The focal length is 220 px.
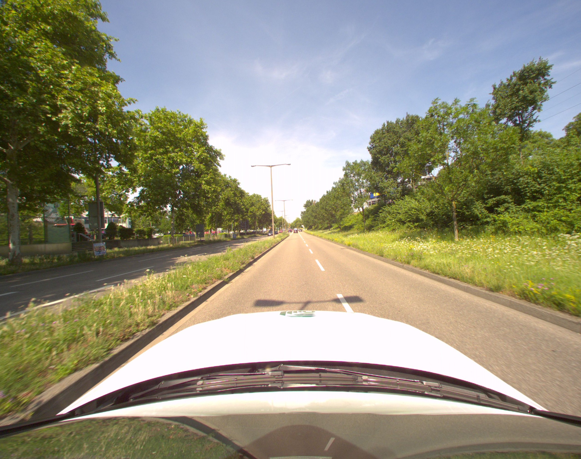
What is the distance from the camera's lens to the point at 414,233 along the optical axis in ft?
57.1

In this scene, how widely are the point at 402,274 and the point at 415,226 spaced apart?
1390cm

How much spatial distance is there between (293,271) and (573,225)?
10.6 m

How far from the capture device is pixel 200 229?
33.1 metres

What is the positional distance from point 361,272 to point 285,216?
56.3 m

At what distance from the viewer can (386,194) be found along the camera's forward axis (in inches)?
1110

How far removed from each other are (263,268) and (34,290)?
22.8 ft

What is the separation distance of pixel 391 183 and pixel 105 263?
96.0ft

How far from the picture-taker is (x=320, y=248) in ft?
56.6

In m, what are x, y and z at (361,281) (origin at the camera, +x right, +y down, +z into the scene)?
(1.91, 1.50, 6.18)

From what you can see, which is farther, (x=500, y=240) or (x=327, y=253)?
(x=327, y=253)

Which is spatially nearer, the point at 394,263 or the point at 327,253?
the point at 394,263

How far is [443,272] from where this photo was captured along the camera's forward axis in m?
6.14

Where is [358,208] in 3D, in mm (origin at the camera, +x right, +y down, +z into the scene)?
(7983, -2366, 26929)

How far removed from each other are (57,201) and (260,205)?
6299 centimetres

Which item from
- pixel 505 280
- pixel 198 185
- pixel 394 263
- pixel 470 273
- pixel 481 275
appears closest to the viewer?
pixel 505 280

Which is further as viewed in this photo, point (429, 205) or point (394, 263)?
point (429, 205)

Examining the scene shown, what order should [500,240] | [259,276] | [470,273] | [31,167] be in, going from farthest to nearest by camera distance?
[31,167] → [500,240] → [259,276] → [470,273]

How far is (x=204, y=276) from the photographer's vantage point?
18.9 ft

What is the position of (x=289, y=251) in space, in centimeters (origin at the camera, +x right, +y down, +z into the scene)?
(-32, 162, 1552)

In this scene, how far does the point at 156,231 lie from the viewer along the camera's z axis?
52.1m

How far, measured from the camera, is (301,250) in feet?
52.5

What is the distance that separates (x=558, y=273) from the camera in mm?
4404
